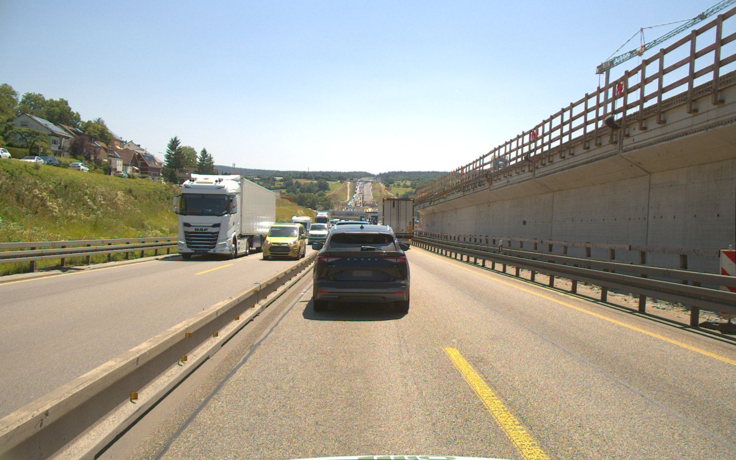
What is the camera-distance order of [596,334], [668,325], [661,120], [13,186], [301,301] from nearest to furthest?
1. [596,334]
2. [668,325]
3. [301,301]
4. [661,120]
5. [13,186]

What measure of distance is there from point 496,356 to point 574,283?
32.8ft

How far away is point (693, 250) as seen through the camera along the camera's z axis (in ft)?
47.5

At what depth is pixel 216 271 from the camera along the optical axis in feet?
71.8

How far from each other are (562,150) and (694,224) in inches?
345

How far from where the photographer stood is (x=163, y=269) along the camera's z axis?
882 inches

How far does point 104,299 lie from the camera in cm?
1293

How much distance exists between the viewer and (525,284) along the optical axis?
18425 mm

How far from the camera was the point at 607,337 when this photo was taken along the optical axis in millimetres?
9056

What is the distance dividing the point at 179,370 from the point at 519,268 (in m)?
18.1

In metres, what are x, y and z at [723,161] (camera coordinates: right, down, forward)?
(9.11, -1.60, 16.13)

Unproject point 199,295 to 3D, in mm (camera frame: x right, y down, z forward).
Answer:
(-3946, 1492, 13949)

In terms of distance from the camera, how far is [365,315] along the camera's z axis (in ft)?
36.2

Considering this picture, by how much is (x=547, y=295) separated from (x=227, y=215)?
18.6 meters

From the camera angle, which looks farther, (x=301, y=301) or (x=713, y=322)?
(x=301, y=301)

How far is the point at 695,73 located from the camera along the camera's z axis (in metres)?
15.5

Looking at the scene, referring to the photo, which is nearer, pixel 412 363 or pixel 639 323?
pixel 412 363

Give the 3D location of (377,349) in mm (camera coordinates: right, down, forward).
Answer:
(41, 1495, 7911)

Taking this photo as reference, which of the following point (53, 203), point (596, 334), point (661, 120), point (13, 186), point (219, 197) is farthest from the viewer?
point (53, 203)

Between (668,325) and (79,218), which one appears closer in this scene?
(668,325)

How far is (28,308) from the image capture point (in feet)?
37.3

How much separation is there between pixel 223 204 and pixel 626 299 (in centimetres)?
2099

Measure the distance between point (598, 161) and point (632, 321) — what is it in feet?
39.8
